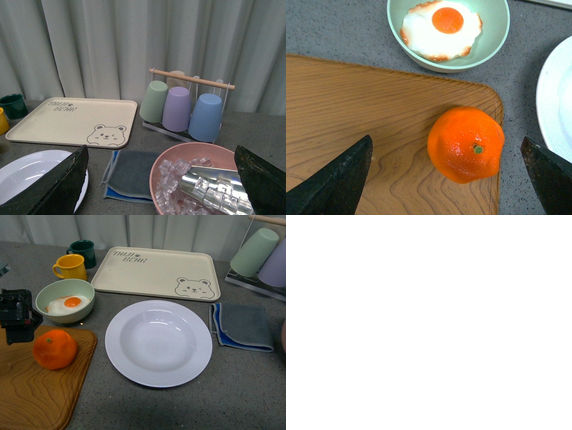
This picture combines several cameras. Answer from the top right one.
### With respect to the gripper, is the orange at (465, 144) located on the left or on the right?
That's right.

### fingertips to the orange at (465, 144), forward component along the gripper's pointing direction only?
3.9 centimeters in the pointing direction.

